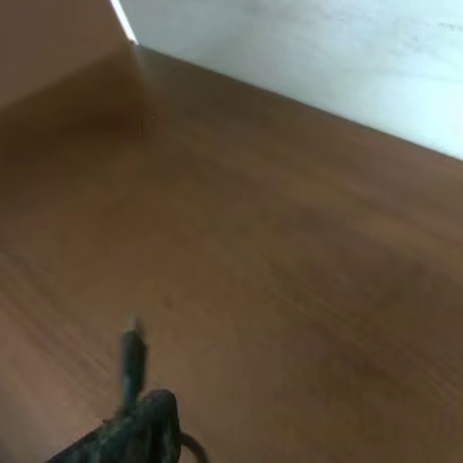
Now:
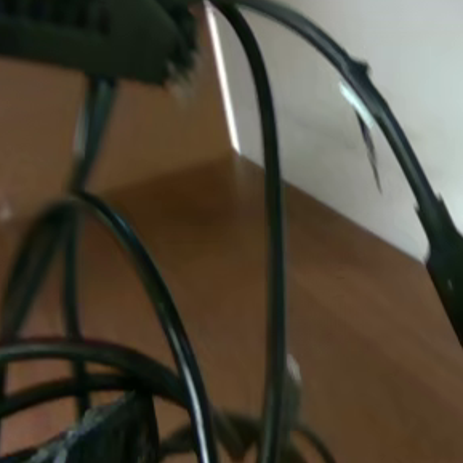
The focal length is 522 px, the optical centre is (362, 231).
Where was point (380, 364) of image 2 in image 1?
[322, 226]
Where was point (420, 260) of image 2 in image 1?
[347, 117]
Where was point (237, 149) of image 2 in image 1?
[134, 39]
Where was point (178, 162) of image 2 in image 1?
[70, 64]
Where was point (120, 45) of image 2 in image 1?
moved
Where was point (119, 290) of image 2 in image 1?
[34, 209]
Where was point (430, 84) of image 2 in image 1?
out of view
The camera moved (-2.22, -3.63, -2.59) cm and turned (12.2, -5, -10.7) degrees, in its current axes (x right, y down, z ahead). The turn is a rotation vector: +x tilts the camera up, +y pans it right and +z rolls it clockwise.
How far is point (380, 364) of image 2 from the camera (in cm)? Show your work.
Match in image 1: (322, 226)
Lens distortion: small
Corrected for the turn = (322, 226) rotated by (-12.2, 5, 10.7) degrees = (358, 335)
Parallax in y = 335 - 364 = -29 px
Pixels from centre = 335 - 231 = 104 px
Depth = (focal length × move down - pixels from centre × move ahead) / parallax = (522 × (-3.63) - 104 × (-2.59)) / (-29) = (-1894.86 - (-269.36)) / (-29) = -1625.5 / (-29) = 56.1 cm
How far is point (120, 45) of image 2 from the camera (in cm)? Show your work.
Match in image 1: it moved, so can't triangulate
Estimated depth ≈ 12.0 cm
